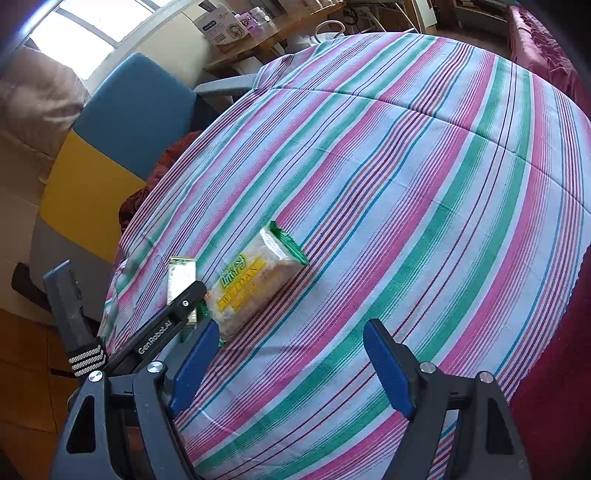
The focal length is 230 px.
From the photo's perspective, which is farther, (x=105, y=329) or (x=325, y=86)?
(x=105, y=329)

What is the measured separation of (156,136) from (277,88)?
1.905ft

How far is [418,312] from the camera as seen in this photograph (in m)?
0.13

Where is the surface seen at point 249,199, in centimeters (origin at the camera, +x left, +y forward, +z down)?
(4.5, 24.3, -6.4)

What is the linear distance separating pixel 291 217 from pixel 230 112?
303 mm

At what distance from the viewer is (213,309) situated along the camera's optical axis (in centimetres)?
19.2

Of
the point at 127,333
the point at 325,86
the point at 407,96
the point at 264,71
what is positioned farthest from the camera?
the point at 264,71

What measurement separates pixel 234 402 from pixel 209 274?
0.14m

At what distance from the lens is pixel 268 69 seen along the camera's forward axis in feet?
1.20

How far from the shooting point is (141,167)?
0.66 meters

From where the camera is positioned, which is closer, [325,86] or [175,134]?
[325,86]

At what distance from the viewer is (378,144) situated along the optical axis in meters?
0.18

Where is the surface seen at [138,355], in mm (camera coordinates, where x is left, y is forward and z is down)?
(99, 113, 64)

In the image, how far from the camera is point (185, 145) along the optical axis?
0.56 m

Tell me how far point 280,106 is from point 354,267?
0.873ft

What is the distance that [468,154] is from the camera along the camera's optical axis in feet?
0.44

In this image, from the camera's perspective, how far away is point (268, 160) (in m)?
0.25
